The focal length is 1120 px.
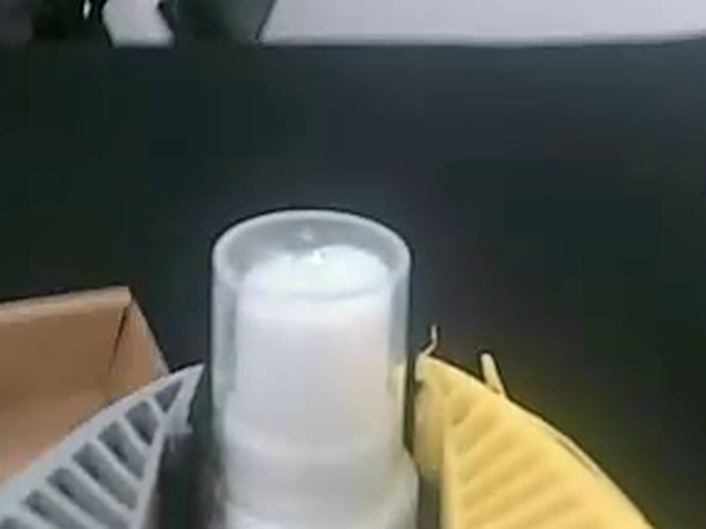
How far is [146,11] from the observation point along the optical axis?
1734 millimetres

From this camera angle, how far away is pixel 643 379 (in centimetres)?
53.8

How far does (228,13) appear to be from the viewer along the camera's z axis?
1580mm

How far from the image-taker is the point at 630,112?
0.686 meters

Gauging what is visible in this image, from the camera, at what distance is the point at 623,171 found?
0.645 m

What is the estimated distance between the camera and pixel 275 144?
22.28 inches

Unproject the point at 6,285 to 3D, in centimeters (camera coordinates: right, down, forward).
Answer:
(-14.1, 0.8, 45.8)

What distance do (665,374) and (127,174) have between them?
0.273 metres

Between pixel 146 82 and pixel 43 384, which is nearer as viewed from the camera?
pixel 43 384

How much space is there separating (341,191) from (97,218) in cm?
12.5

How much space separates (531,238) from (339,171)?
0.349 feet

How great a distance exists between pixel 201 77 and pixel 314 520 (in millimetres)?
486

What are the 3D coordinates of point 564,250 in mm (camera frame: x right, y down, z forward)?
(110, -7, 584)

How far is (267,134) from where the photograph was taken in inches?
22.43

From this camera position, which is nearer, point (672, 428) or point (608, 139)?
point (672, 428)

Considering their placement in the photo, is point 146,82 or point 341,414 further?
point 146,82

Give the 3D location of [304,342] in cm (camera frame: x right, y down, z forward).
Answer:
(-0.5, 0.8, 11.0)

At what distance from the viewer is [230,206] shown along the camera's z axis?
1.734 feet

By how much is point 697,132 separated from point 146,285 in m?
0.384

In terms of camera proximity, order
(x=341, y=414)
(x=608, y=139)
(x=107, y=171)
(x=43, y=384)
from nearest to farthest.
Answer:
(x=341, y=414), (x=43, y=384), (x=107, y=171), (x=608, y=139)

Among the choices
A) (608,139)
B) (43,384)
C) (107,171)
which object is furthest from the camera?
(608,139)

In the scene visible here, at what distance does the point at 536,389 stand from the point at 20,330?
229mm

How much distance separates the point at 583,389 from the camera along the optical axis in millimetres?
520
